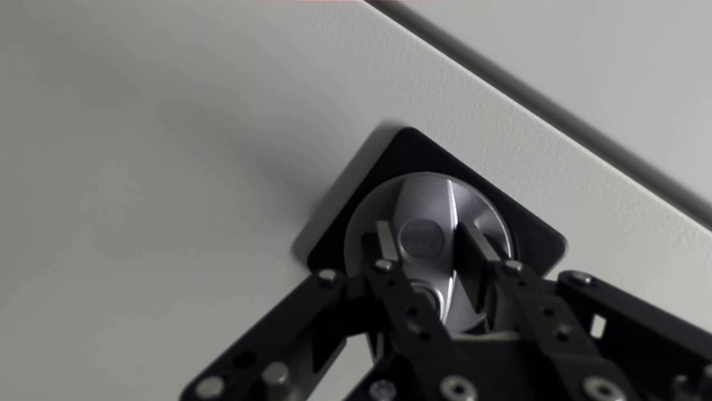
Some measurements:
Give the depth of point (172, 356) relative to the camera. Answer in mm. approximately 239 mm
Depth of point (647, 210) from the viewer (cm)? approximately 15.7 cm
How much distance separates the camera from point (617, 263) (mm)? approximately 161 mm
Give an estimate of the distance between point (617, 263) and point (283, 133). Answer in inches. approximately 6.5 in
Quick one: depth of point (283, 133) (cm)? approximately 20.3 cm
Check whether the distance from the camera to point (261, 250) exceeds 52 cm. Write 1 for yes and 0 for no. 0
